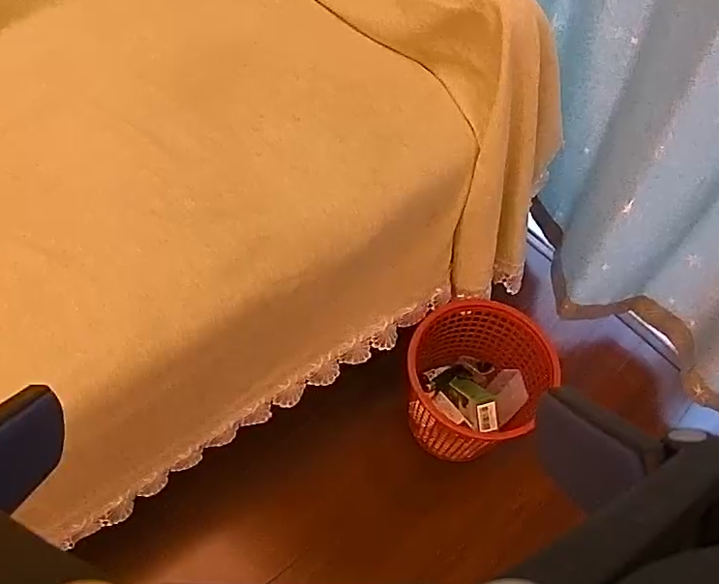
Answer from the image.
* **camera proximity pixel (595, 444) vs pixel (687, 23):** pixel (595, 444)
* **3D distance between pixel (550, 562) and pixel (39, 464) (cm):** 10
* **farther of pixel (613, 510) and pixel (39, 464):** pixel (39, 464)
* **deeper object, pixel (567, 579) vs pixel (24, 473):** pixel (24, 473)
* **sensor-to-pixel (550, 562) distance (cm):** 7
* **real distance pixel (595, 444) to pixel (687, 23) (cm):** 61
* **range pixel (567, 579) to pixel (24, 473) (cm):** 10
